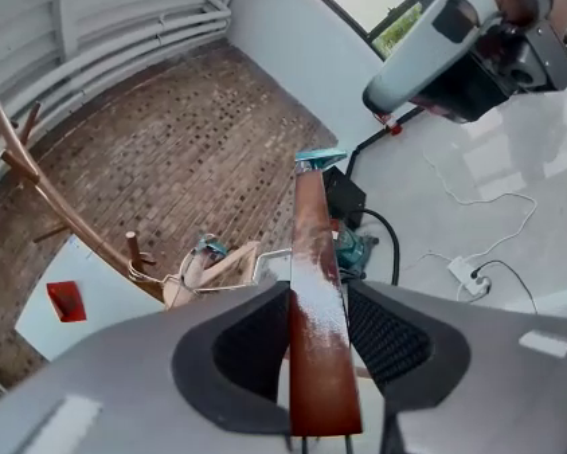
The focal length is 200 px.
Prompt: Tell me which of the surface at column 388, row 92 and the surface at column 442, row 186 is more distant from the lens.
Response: The surface at column 442, row 186.

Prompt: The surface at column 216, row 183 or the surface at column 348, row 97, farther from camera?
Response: The surface at column 348, row 97.

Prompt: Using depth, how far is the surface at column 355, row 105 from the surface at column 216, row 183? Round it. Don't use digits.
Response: One hundred ninety-four centimetres.

